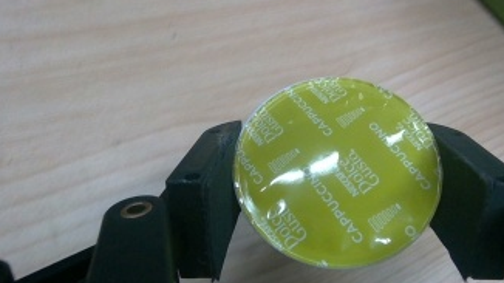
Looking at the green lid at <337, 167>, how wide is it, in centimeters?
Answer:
roughly 5.2 centimeters
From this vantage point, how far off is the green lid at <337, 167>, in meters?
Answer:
roughly 0.083 meters
